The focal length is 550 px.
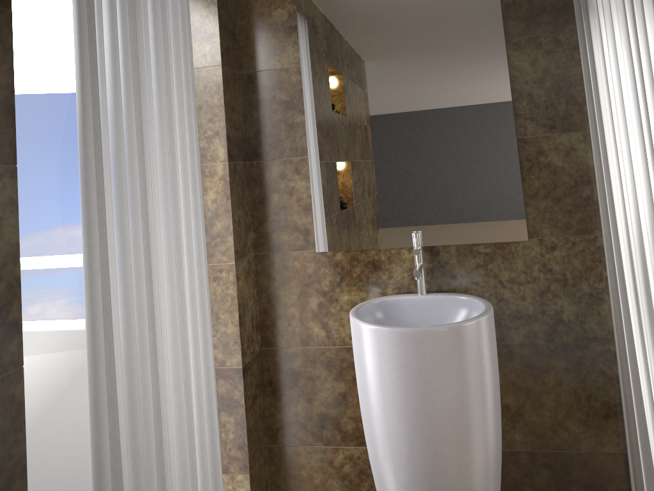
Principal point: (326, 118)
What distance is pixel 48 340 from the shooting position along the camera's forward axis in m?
1.96

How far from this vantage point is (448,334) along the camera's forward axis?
1567 millimetres

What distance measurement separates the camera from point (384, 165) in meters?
2.06

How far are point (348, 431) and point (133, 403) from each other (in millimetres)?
1106

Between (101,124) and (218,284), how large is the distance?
95 centimetres

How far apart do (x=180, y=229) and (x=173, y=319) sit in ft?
0.77

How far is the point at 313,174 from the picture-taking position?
2.12 metres

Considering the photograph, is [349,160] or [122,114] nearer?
[122,114]

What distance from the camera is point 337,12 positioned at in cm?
214

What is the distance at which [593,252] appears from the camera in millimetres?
1896

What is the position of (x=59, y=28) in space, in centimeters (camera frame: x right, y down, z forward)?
(-100, -34, 207)

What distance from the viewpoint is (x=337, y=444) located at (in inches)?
80.0

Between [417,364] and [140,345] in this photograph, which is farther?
[417,364]

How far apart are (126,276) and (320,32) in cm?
123

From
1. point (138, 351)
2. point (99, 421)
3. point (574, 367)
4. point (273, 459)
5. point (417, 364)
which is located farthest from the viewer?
point (273, 459)

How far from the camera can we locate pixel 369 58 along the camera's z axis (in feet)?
6.90

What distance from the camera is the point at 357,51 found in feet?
6.94

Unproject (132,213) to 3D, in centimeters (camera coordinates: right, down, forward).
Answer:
(-45, 22, 128)

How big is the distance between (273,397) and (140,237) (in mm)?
1146

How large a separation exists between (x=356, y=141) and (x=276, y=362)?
895 millimetres

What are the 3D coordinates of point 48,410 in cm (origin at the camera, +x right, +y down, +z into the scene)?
(-98, 103, 194)

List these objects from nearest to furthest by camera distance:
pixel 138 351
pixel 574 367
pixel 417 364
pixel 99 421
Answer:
pixel 99 421, pixel 138 351, pixel 417 364, pixel 574 367

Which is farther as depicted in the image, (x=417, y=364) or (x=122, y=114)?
(x=417, y=364)
